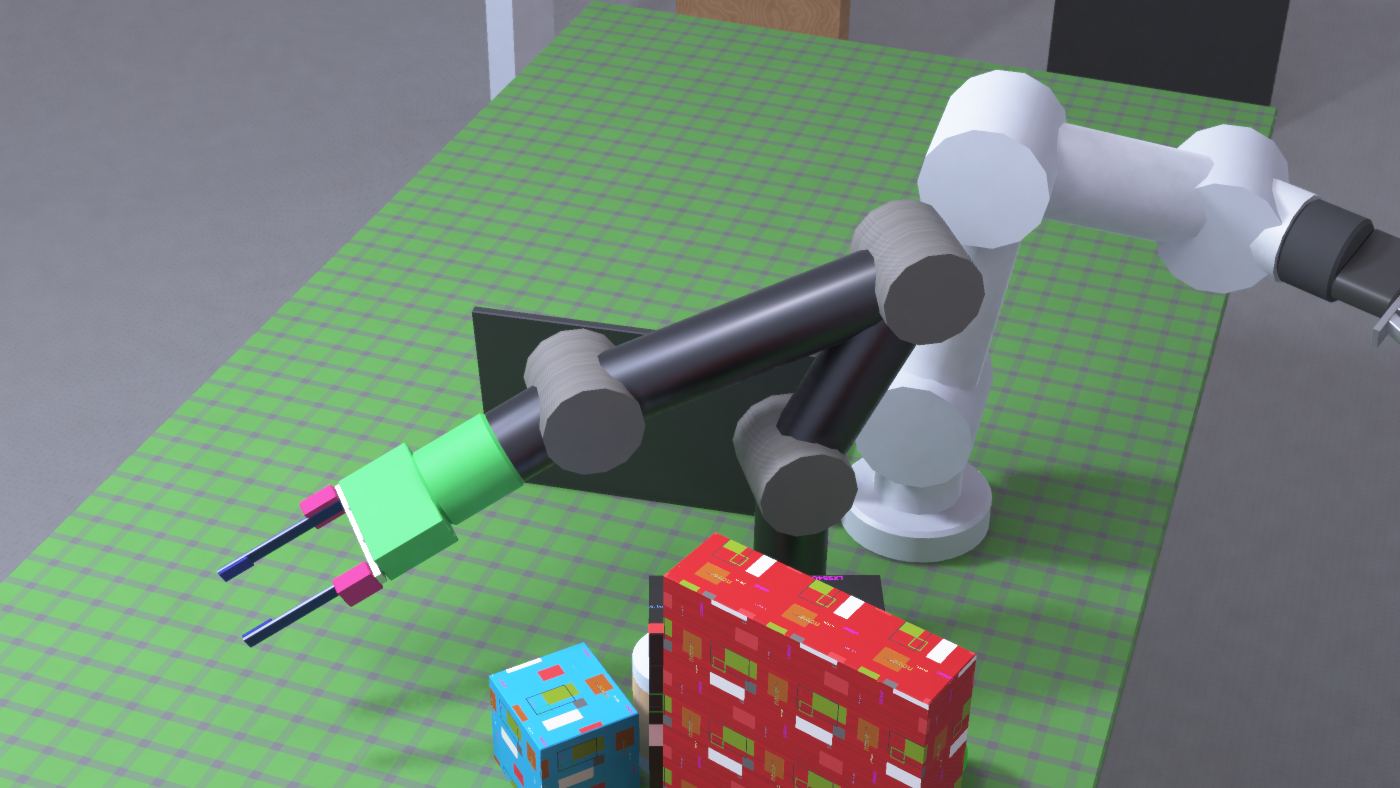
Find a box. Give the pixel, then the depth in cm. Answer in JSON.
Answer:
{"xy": [564, 724], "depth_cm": 145.7}

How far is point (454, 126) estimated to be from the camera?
4296mm

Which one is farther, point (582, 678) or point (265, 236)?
point (265, 236)

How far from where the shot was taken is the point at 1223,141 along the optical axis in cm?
168.0

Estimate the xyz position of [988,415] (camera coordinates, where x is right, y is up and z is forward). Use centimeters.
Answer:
(28.2, -2.1, 194.3)

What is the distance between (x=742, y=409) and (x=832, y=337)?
246 millimetres

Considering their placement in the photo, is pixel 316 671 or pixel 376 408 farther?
pixel 376 408

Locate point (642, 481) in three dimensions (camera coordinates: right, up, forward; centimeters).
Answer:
(-5.2, -7.9, 180.7)

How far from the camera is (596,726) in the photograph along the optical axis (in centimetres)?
145.5

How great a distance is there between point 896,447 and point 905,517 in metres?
0.082

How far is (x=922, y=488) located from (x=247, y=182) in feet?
8.677

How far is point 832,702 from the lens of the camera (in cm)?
120.0

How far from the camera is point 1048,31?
474.2 centimetres

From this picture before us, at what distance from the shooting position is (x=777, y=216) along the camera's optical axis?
7.434ft

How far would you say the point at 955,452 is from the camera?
1.686 m

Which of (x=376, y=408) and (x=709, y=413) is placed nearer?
(x=709, y=413)

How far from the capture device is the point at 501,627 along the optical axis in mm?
1677

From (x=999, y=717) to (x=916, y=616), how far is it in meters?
0.134
